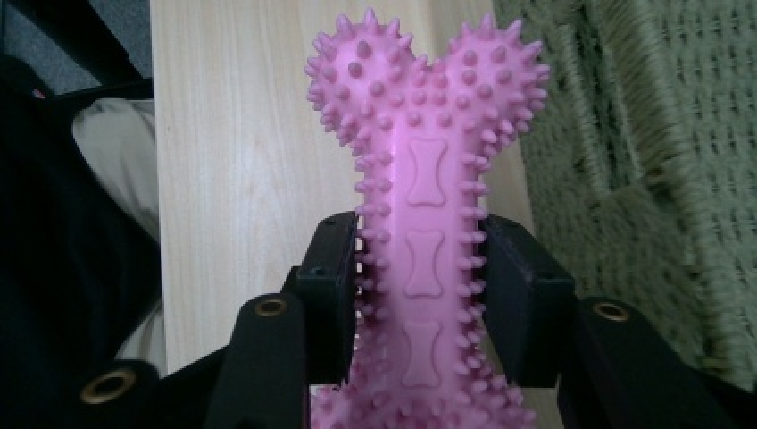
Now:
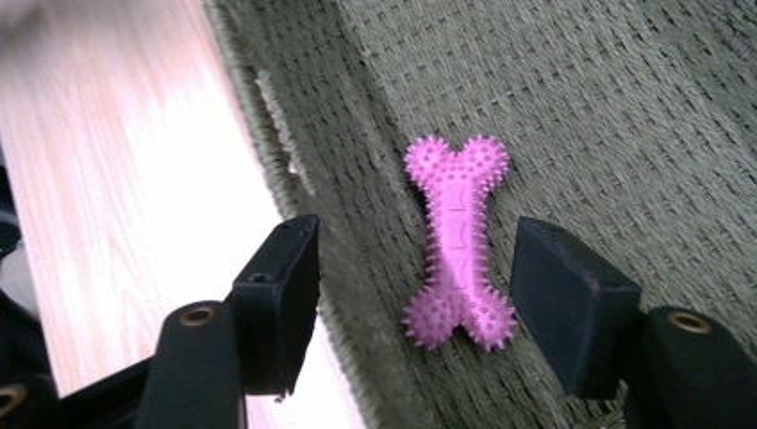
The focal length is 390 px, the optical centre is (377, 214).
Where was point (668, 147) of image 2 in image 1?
out of view
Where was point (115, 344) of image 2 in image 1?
[240, 249]
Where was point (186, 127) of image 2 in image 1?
hidden
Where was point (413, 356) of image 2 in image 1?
hidden
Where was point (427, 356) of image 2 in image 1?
hidden
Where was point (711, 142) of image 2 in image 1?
out of view
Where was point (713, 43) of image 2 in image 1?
out of view
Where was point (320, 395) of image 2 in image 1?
hidden
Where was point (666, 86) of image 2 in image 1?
out of view
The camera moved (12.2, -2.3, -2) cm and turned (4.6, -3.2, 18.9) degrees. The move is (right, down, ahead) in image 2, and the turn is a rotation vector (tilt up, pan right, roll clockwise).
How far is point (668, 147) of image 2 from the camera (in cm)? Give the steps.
In image 1: out of view, so can't triangulate
Estimated depth ≈ 22.3 cm
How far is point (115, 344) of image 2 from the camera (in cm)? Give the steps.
In image 1: (240, 249)
Lens distortion: small
With the camera's turn undone = (240, 249) rotated by (-4.6, 3.2, -18.9) degrees = (285, 319)
Disparity in x = 285 - 115 = 170 px
Pixels from centre = 285 - 377 = -92 px
Depth = (focal length × move right - pixels from centre × move ahead) / disparity = (390 × 12.2 - (-92) × (-2)) / 170 = (4758 - 184) / 170 = 4574 / 170 = 26.9 cm
